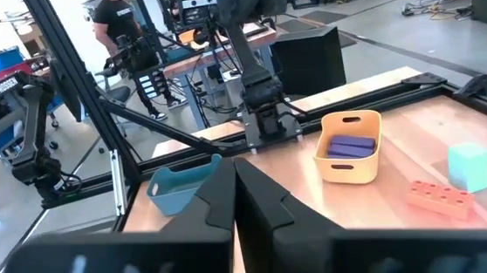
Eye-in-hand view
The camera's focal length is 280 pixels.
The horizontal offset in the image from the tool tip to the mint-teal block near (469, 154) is 0.318 metres right.
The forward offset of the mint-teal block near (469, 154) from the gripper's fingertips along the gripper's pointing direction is 0.220 metres.
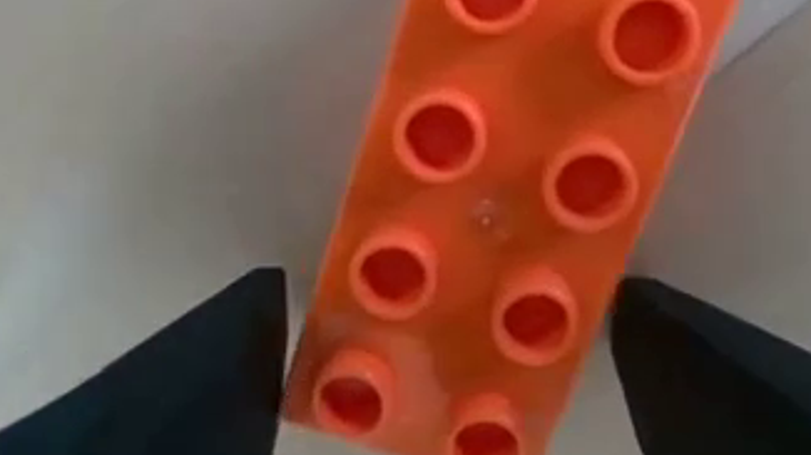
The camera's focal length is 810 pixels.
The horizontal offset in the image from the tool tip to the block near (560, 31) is 0.006 metres right.
